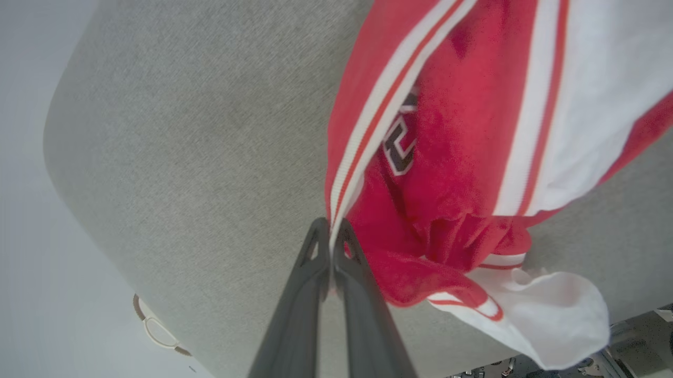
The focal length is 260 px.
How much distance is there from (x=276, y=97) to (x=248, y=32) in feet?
0.163

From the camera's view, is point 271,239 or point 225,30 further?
point 271,239

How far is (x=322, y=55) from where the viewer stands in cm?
17.4

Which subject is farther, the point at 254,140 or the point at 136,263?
the point at 136,263

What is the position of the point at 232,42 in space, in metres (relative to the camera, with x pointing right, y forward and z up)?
(-0.077, 0.187, 0.118)

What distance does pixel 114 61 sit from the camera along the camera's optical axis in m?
0.222

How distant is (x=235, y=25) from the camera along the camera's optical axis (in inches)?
7.21

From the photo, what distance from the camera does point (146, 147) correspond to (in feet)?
0.781

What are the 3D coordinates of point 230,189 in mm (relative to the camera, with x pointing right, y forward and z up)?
(-93, 226, 10)

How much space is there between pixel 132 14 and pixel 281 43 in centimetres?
14.5

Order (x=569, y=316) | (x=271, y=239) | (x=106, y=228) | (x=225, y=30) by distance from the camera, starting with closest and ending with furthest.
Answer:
(x=569, y=316), (x=225, y=30), (x=271, y=239), (x=106, y=228)

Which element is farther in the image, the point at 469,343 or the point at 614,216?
the point at 469,343

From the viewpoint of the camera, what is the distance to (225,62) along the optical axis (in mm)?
193

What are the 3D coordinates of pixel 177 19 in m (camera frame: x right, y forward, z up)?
(-0.124, 0.195, 0.144)

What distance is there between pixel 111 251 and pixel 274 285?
23.3 cm

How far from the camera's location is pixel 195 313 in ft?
1.002

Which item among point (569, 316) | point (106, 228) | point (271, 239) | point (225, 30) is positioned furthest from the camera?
point (106, 228)

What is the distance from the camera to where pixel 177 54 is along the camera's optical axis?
202 millimetres

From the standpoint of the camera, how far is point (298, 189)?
0.210 meters

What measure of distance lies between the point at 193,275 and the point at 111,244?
0.422 feet

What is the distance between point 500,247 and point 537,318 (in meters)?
0.046

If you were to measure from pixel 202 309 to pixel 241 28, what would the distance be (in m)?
0.292

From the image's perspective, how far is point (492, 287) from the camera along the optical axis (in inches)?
6.41
